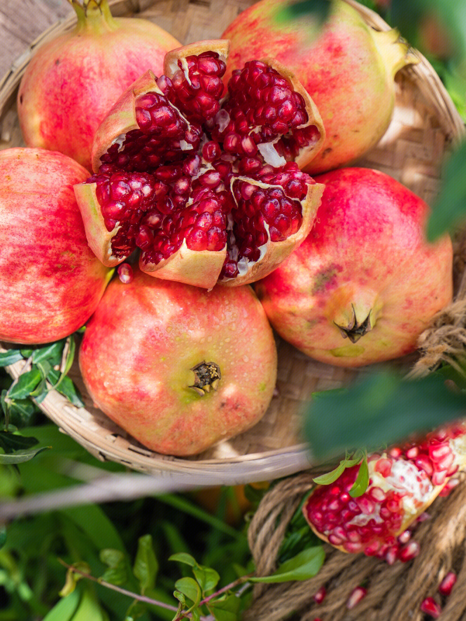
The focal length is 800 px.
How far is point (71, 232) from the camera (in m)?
0.354
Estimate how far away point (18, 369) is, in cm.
40.7
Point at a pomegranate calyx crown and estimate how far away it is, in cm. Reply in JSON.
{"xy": [355, 327], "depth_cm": 36.8}
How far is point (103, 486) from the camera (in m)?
0.462
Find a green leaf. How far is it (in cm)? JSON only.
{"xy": [297, 567], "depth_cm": 40.1}
